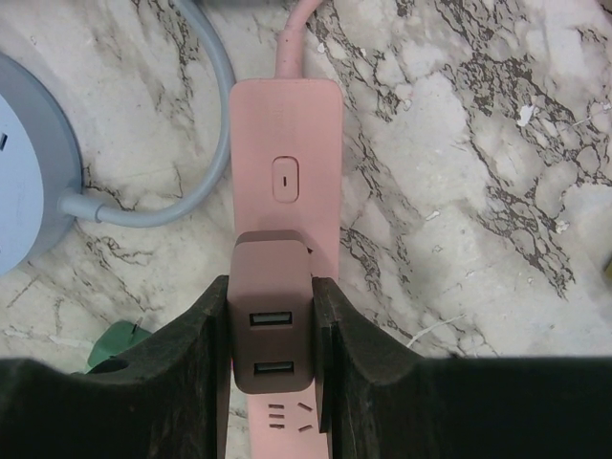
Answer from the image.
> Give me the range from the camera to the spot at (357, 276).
208 mm
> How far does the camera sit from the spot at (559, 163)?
184 mm
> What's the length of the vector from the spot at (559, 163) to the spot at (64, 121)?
224 mm
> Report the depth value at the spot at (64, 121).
188 mm
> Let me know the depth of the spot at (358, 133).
185 mm
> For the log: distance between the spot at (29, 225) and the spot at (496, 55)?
212 mm
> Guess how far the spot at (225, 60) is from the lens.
174 mm
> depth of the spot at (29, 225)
178 mm
